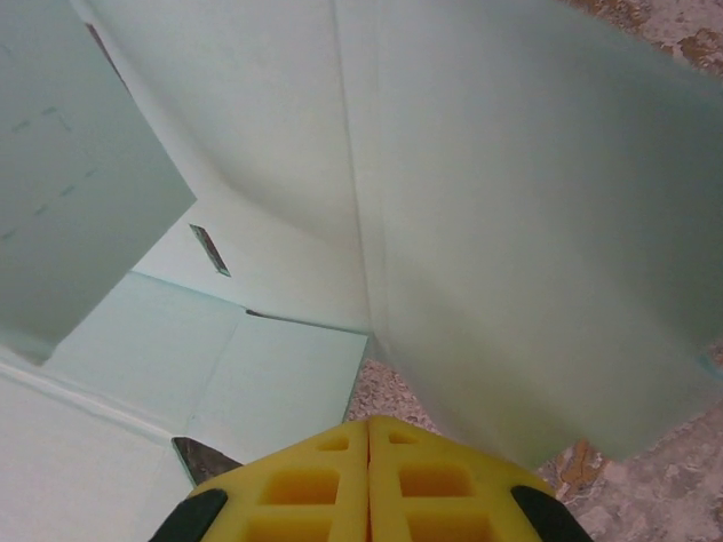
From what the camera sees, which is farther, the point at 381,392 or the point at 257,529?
the point at 381,392

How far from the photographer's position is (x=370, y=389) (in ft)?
0.518

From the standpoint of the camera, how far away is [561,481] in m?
0.149

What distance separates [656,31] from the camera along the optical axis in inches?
5.96

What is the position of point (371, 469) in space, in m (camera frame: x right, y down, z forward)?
(0.002, 0.032, 0.071)

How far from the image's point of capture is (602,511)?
147 mm

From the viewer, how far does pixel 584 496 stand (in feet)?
0.485

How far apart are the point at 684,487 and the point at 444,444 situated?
0.120 m

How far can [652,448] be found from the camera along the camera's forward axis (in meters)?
0.146

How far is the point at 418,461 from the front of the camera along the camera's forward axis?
0.072 m

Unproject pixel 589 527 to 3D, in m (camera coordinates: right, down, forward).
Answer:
(0.076, 0.086, 0.147)

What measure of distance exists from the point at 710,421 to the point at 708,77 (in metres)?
0.115

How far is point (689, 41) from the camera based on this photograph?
150 millimetres

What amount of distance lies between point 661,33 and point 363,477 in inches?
6.85

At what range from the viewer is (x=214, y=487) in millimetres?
66

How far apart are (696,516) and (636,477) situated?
0.021m

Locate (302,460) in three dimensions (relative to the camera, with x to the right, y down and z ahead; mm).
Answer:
(-10, 31, 73)

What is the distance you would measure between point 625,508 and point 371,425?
0.115 metres

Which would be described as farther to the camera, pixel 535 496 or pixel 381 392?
pixel 381 392

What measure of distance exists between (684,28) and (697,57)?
11 millimetres

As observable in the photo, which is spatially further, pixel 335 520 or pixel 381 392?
pixel 381 392
